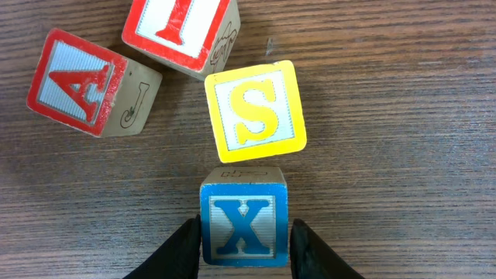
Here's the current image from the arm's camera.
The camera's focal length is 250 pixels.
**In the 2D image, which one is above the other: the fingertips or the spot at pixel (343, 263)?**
the fingertips

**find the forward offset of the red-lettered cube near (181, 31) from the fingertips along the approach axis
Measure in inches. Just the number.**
0.6

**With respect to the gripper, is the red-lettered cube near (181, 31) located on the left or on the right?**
left

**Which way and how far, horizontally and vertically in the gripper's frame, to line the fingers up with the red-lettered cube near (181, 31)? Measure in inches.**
0.8 left and 2.7 up

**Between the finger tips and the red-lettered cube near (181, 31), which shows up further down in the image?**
the finger tips

